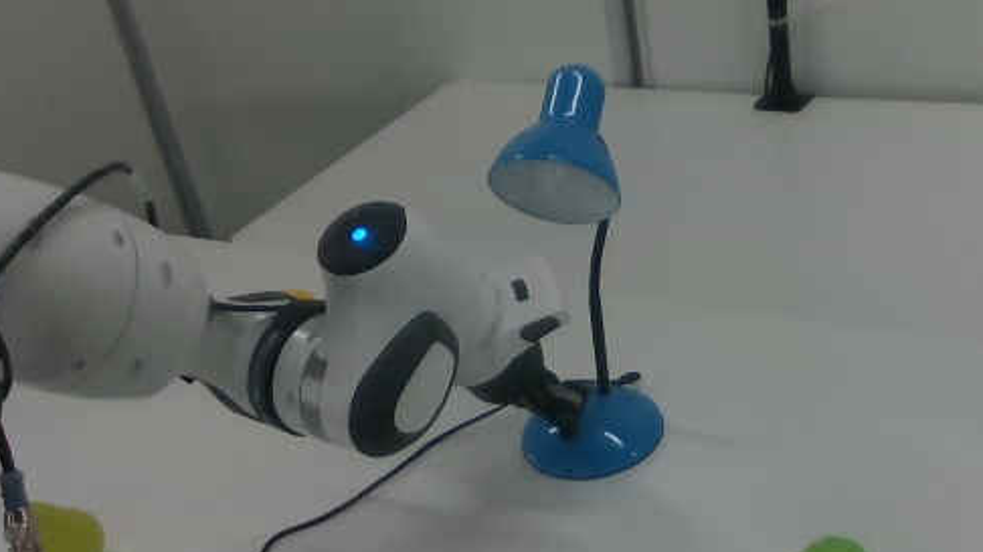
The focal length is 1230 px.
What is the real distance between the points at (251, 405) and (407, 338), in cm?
13.8
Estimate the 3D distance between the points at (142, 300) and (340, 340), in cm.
21.0
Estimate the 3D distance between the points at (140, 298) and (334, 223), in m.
0.24
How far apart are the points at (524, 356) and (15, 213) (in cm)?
46.9
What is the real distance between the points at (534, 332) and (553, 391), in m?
0.10
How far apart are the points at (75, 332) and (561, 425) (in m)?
0.56
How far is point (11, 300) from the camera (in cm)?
60.3
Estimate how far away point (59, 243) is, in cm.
62.2
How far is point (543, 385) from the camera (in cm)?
104.9
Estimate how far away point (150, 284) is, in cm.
66.7
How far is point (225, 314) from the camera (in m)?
0.88
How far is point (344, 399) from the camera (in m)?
0.86
